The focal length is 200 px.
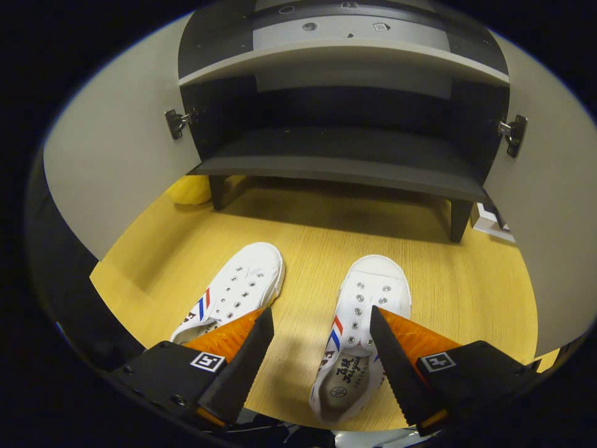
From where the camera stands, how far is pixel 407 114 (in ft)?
1.133

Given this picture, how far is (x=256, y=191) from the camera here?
0.422 meters

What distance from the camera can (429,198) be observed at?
0.351 m

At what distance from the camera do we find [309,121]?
433 millimetres

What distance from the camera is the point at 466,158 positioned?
232 mm

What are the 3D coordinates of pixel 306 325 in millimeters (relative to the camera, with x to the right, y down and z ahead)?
(6, 131, 200)

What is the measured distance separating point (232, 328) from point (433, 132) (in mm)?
552

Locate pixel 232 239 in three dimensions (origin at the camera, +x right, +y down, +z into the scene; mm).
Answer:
(-111, 28, 321)

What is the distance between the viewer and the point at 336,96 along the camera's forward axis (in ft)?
1.242

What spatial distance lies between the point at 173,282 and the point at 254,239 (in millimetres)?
163

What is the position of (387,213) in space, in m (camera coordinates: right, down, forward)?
(0.158, -0.022, 0.330)

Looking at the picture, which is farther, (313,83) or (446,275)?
(313,83)

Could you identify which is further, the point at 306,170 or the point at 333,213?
the point at 333,213

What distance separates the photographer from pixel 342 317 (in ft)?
0.533

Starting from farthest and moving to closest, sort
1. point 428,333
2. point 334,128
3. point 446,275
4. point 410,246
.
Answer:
point 334,128 > point 410,246 > point 446,275 > point 428,333

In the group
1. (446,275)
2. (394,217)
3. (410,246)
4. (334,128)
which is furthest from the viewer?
(334,128)

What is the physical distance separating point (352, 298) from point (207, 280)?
207 millimetres

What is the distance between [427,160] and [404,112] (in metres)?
0.222

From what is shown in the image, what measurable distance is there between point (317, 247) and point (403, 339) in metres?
0.209

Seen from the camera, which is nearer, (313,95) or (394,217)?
(394,217)

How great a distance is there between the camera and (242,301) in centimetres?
18.8

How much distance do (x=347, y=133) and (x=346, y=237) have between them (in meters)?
0.232

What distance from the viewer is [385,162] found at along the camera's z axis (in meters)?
0.235
